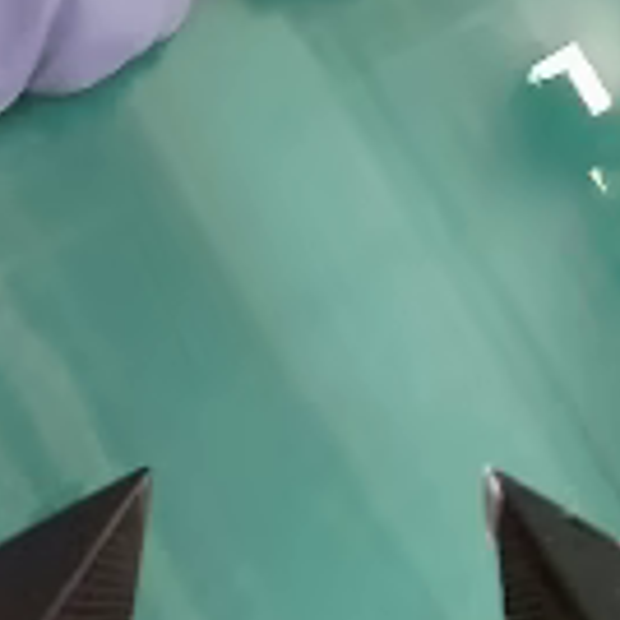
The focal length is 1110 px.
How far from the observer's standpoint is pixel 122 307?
1.345 ft

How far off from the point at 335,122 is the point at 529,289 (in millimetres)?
105

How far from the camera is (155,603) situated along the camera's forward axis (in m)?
0.384

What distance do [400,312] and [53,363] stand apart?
0.442 ft

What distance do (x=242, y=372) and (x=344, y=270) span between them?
59 mm

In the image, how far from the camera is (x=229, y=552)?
0.395m

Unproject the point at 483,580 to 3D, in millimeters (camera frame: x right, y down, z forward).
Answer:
(66, 103, 419)

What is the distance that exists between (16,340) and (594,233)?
240 millimetres

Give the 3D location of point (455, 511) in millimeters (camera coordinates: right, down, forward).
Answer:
(56, 77, 424)

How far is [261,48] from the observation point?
454mm

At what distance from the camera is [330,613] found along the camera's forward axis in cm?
40.0

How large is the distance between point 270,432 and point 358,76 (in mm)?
155

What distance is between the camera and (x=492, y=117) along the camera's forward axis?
1.547 feet

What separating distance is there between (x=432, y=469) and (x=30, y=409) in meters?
0.152

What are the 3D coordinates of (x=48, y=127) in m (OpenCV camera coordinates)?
(-0.098, -0.069, 0.423)

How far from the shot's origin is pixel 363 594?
406mm

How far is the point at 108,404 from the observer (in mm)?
399

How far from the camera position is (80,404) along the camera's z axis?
1.300 ft
